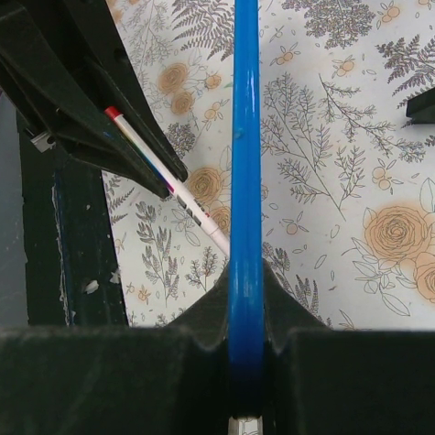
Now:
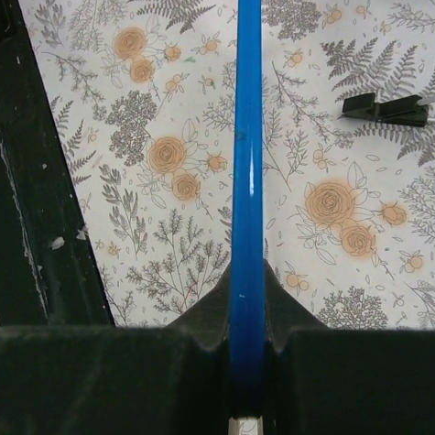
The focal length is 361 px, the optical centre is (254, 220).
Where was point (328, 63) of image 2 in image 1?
[386, 66]
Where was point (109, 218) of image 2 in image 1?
[142, 259]
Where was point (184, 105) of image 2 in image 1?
[223, 132]
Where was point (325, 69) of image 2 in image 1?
[383, 72]
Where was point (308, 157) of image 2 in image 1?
[365, 176]
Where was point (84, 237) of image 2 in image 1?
[117, 280]
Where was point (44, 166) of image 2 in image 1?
[88, 206]
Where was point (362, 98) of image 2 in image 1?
[431, 93]
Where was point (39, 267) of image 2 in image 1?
[73, 313]
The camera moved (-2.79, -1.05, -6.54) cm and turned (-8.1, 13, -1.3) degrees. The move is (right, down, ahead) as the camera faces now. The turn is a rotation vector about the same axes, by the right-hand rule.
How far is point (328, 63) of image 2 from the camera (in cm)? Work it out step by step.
In image 1: (386, 66)
Lens distortion: small
With the camera's turn undone = (386, 66) rotated by (8.1, -13, 1.3) degrees = (309, 15)
Parallax in y = 15 − 63 = -48 px
Pixels from centre = 15 − 220 = -205 px
Depth = (focal length × move down − pixels from centre × move ahead) / parallax = (361 × (-1.05) − (-205) × (-6.54)) / (-48) = (-379.05 − 1340.7) / (-48) = -1719.75 / (-48) = 35.8 cm
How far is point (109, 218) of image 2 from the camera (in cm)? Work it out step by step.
In image 1: (142, 259)
Lens distortion: small
With the camera's turn undone = (142, 259) rotated by (8.1, -13, 1.3) degrees = (44, 205)
Parallax in x = 44 − 109 = -65 px
Pixels from centre = 44 − 254 = -210 px
Depth = (focal length × move right − pixels from centre × move ahead) / parallax = (361 × (-2.79) − (-210) × (-6.54)) / (-65) = (-1007.19 − 1373.4) / (-65) = -2380.59 / (-65) = 36.6 cm
